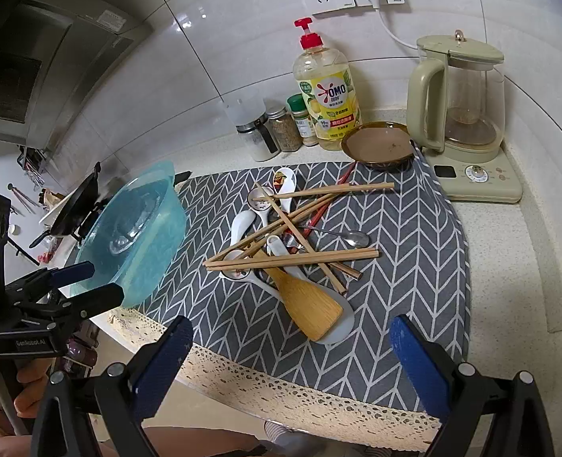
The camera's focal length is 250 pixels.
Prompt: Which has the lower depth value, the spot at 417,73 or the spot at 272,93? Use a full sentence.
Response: Of the spot at 417,73 and the spot at 272,93, the one in front from the camera's view is the spot at 417,73.

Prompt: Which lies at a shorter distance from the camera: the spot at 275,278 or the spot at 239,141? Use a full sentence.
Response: The nearer to the camera, of the spot at 275,278 and the spot at 239,141, is the spot at 275,278.

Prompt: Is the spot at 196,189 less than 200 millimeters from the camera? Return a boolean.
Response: false

